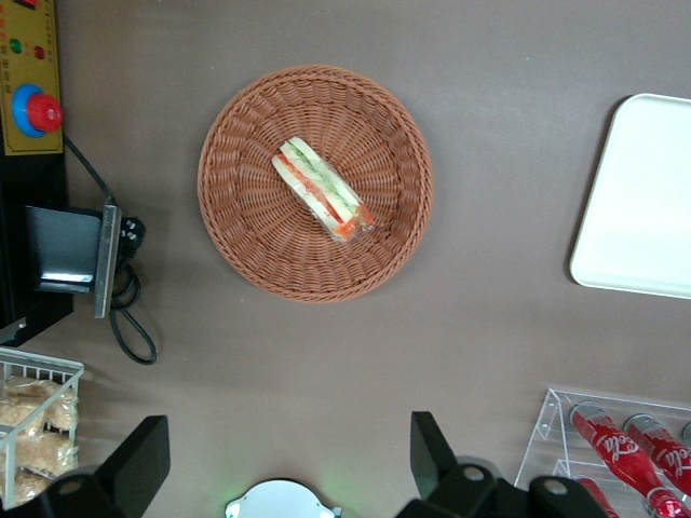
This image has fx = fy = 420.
Input: Does the point at (46, 414) or the point at (118, 235) sit farther from the camera? Answer in a sentence.
Output: Between the point at (46, 414) and the point at (118, 235), the object deeper in the scene is the point at (46, 414).
Input: How far from the point at (118, 235) is the point at (46, 414)? No need to be exact. Answer in a sentence.
Output: Taking depth into account, the point at (46, 414) and the point at (118, 235) are 324 millimeters apart.
Input: Determine the distance from the point at (211, 110) to the point at (605, 154). No need to be exact. Answer in a sentence.
Output: As the crow flies, the point at (211, 110) to the point at (605, 154) is 535 millimeters.
Input: Need the closer of the point at (211, 110) and the point at (396, 394) to the camera. Answer in a sentence.
Output: Comparing the point at (211, 110) with the point at (396, 394), the nearer to the camera is the point at (211, 110).
Input: distance from camera to the point at (136, 346)? No need to be exact. Answer in a sentence.
Output: The photo places the point at (136, 346) at a depth of 643 millimeters.
Input: how far is it the point at (396, 394) to the point at (136, 346)
No need to be exact. Answer in a sentence.
Output: The point at (396, 394) and the point at (136, 346) are 412 millimeters apart.
Input: what depth is the point at (605, 154) at
No need to be exact. Answer in a sentence.
Output: The photo places the point at (605, 154) at a depth of 567 millimeters.
Input: Say the depth of the point at (85, 437). No need to be exact. Answer in a sentence.
Output: The photo places the point at (85, 437) at a depth of 684 millimeters.
